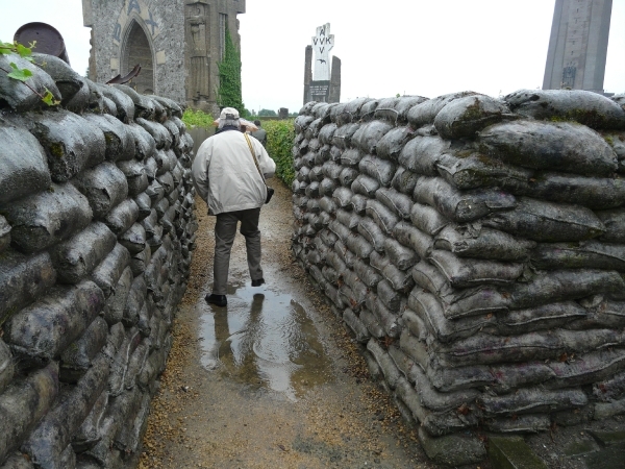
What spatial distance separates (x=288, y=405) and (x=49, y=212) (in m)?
2.10

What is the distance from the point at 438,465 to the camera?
8.58 feet

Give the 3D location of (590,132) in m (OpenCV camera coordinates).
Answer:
(1.47, -0.54, 2.52)

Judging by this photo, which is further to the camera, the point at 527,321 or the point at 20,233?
the point at 527,321

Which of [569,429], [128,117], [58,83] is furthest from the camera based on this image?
[128,117]

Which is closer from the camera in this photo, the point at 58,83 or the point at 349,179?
the point at 58,83

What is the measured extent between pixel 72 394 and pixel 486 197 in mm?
2083

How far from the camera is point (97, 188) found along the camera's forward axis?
7.66 feet

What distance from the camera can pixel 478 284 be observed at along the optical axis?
2459mm

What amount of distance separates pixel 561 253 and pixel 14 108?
2626 mm

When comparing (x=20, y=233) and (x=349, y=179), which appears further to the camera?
(x=349, y=179)

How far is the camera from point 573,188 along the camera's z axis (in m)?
2.52

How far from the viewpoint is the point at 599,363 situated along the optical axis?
2.71 metres

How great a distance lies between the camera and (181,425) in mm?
2973

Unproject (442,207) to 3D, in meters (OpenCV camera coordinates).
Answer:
(0.70, -0.14, 2.57)

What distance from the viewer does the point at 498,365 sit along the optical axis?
2586 millimetres

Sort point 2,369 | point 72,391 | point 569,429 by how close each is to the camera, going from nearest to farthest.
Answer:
point 2,369 → point 72,391 → point 569,429

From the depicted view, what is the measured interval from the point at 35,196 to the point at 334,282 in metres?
3.18

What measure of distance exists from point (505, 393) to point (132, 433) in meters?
2.01

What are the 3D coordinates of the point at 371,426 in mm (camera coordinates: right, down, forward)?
(371, 1213, 3008)

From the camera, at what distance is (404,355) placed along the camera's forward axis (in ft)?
9.83

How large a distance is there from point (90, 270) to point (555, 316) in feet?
7.77

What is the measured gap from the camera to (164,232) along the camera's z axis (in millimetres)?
4152
